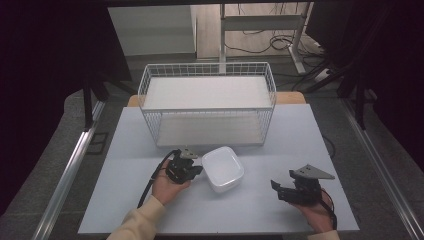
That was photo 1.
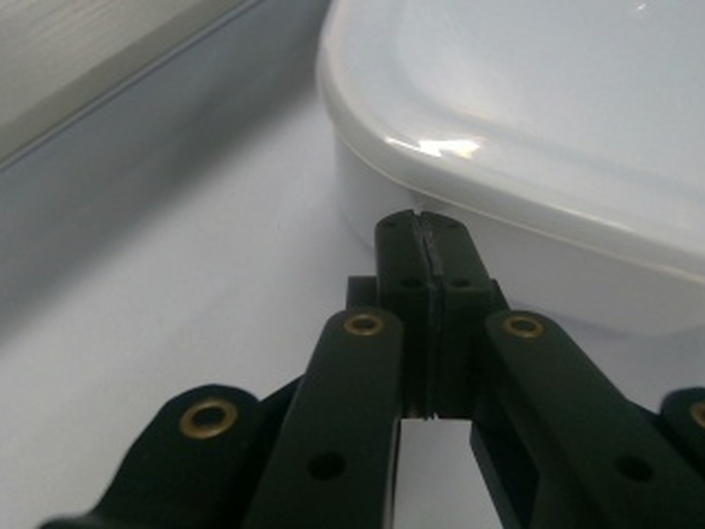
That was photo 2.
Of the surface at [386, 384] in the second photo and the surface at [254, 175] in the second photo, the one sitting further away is the surface at [254, 175] in the second photo.
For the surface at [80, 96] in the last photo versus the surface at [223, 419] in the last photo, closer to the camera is the surface at [223, 419] in the last photo.
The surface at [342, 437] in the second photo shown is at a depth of six centimetres.
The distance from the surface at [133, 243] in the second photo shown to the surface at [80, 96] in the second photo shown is five centimetres.
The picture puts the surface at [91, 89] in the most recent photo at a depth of fifteen centimetres.
